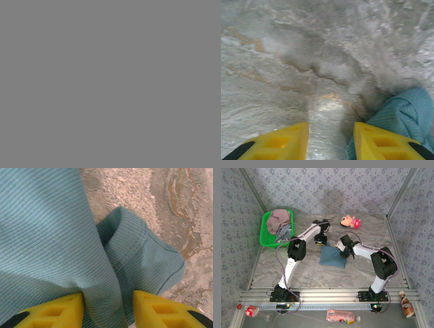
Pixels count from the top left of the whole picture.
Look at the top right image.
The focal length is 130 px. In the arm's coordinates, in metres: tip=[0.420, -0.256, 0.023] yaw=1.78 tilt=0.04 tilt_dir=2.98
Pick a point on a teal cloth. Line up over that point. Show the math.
Teal cloth: pixel (407, 109)
Where the gripper would land: (330, 125)
Error right in the picture: about 0.048 m
Error up in the picture: about 0.019 m
Picture right, in the arm's axes = (cos(yaw), sin(yaw)) = (cos(1.78), sin(1.78)) = (-0.208, 0.978)
Picture up, in the arm's axes = (-sin(yaw), cos(yaw)) = (-0.978, -0.208)
Move = error right * picture right + error up * picture up = 0.048 * (-0.208, 0.978) + 0.019 * (-0.978, -0.208) = (-0.029, 0.043) m
New position = tip + move = (0.420, -0.256) + (-0.029, 0.043) = (0.391, -0.213) m
Distance to move = sqrt((-0.029)^2 + 0.043^2) = 0.052 m
Already lined up (within 0.02 m)? 0.052 >= 0.02, so no
